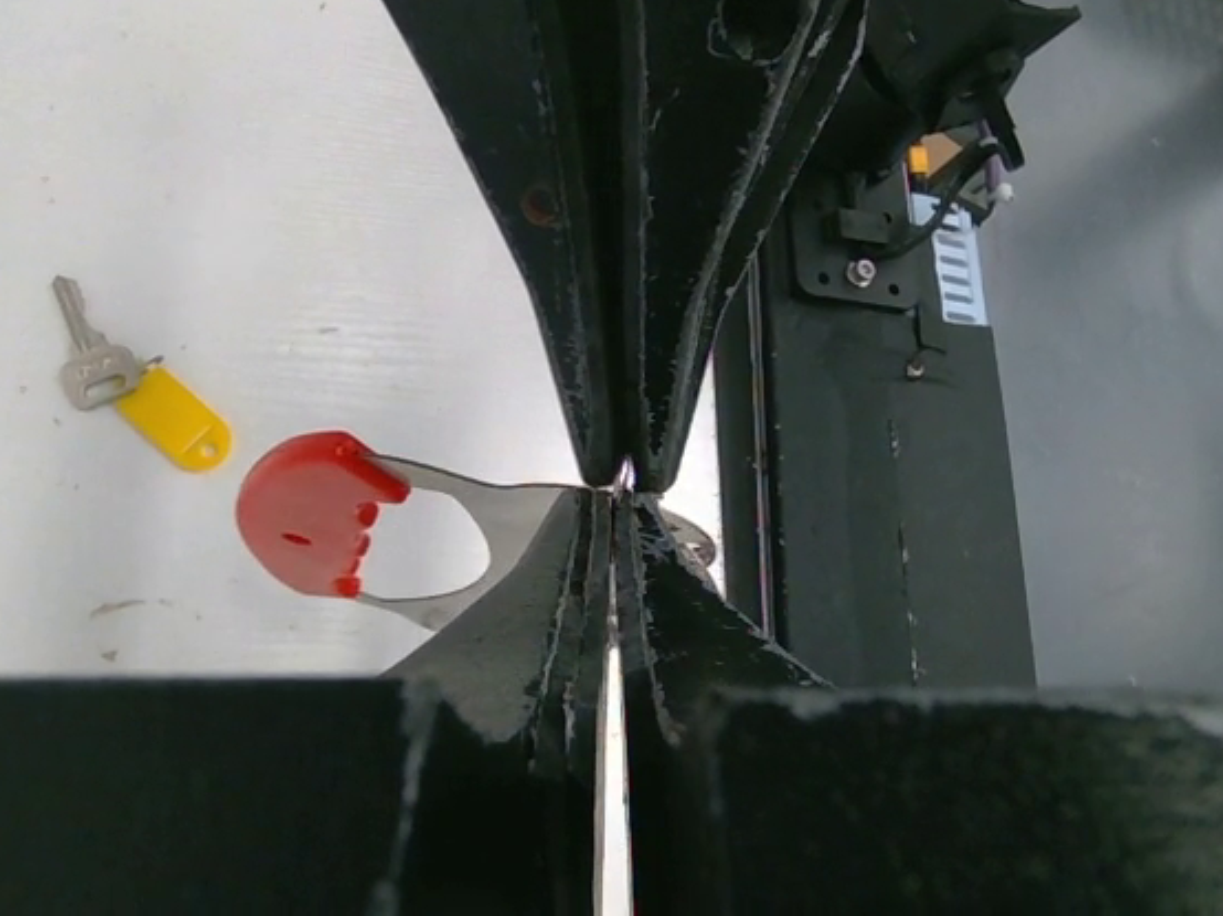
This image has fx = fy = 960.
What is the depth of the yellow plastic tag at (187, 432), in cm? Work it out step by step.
Physical size: about 4.0 cm
Edge pixels: (139, 387), (219, 462)
Apparent size = sqrt((219 - 139)^2 + (462 - 387)^2) = 110 px
Depth = focal length * physical size / apparent size = 960 * 4.0 / 110 = 34.9 cm
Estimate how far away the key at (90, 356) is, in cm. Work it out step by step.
Physical size: about 5.2 cm
Edge pixels: (53, 280), (113, 401)
Apparent size = sqrt((113 - 53)^2 + (401 - 280)^2) = 135 px
Depth = focal length * physical size / apparent size = 960 * 5.2 / 135 = 37.0 cm
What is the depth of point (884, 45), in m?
0.415
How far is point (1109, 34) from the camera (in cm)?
60.5
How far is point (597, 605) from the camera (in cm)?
9.7
